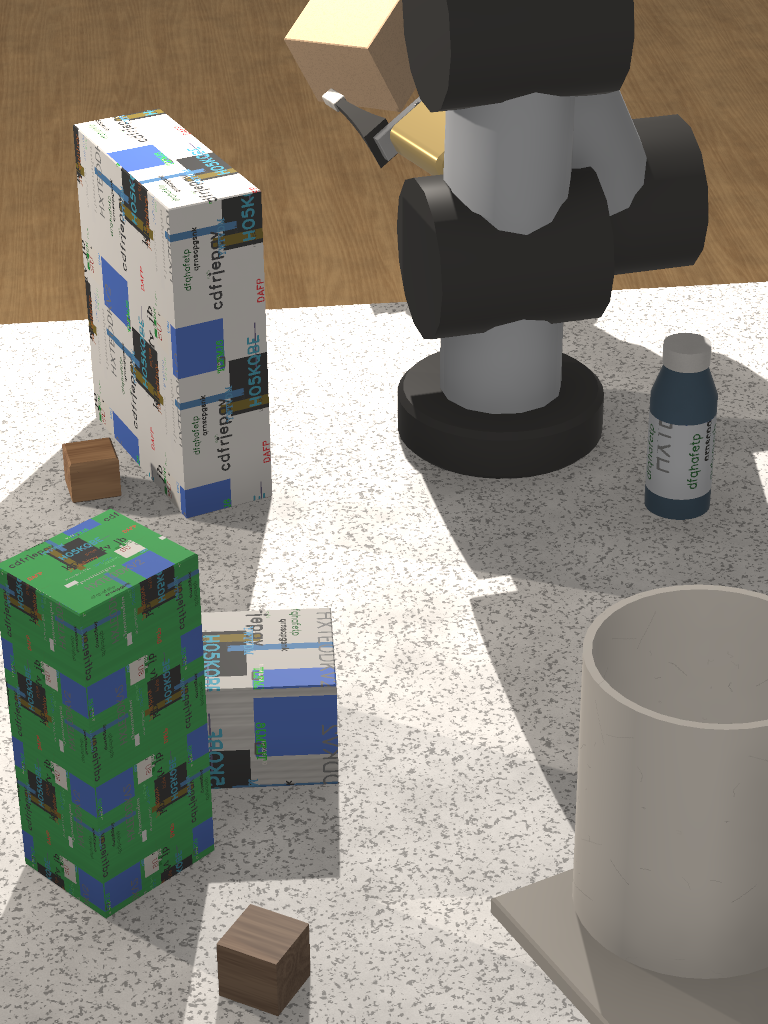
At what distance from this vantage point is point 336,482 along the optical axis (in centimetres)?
154.7

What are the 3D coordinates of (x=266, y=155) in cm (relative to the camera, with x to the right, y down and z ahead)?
(-19.9, -60.4, 397.6)

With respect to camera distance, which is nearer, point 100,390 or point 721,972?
point 721,972

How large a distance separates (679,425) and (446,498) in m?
0.163

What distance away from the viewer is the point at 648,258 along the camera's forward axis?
1602 millimetres

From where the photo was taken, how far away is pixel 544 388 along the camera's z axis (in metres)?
1.555

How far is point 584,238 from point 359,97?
0.387 m

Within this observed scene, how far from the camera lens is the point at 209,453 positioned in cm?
149.2

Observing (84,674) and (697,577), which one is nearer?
(84,674)

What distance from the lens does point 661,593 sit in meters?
0.785

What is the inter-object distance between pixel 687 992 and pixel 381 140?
3.491 feet

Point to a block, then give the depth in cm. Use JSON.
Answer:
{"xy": [263, 959], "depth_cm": 109.9}

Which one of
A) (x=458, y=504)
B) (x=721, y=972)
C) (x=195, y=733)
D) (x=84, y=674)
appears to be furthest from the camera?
(x=458, y=504)

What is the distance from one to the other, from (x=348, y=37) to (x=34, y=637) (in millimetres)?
792

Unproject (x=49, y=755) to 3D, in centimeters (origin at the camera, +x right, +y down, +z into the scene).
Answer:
(-16.4, 11.9, 114.9)

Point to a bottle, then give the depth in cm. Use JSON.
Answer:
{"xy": [681, 430], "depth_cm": 146.9}

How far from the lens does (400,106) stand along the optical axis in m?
1.807

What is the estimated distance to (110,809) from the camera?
1145 mm

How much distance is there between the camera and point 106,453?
1.523 m
